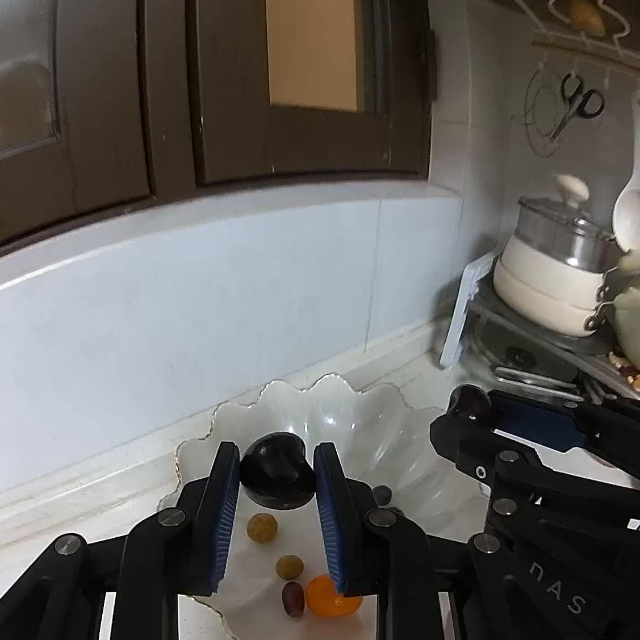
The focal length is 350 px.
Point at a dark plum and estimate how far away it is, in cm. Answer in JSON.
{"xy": [277, 481], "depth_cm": 11.5}
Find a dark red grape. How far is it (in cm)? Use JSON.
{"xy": [293, 598], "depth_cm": 22.9}
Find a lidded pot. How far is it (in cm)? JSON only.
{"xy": [559, 256], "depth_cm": 29.4}
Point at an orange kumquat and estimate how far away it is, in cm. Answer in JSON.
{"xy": [329, 597], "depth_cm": 21.1}
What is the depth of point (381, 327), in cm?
44.8
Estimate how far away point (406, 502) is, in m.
0.31
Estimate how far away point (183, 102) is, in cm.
23.9
